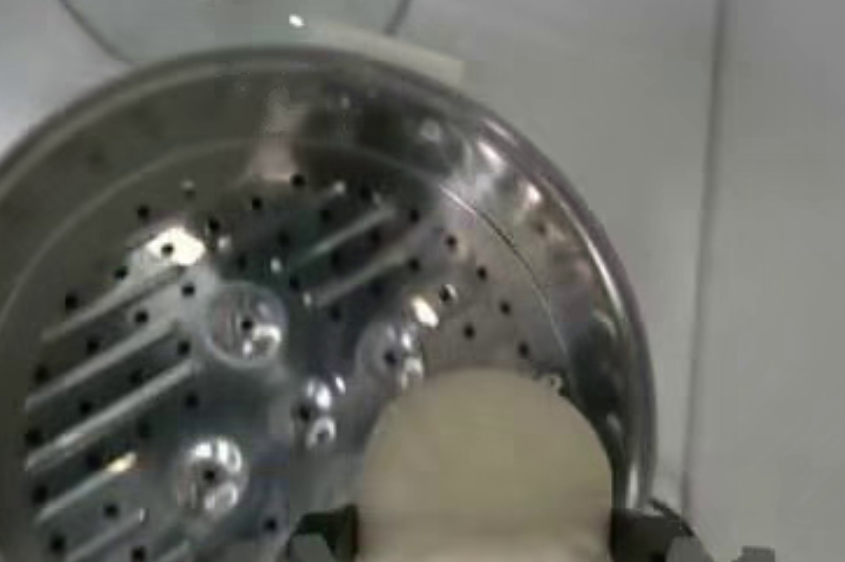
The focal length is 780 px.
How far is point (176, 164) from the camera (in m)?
0.38
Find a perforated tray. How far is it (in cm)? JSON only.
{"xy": [159, 378], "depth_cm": 35.8}
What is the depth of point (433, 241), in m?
0.40
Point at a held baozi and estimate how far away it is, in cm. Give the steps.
Location: (479, 472)
Opposite edges: (360, 482), (612, 482)
Size in the image = 612 - 360 = 252 px
True size ≈ 7.7 cm
Distance = focal length · true size / size in the image = 780 · 7.7 / 252 = 23.8 cm
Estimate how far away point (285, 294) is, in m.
0.38
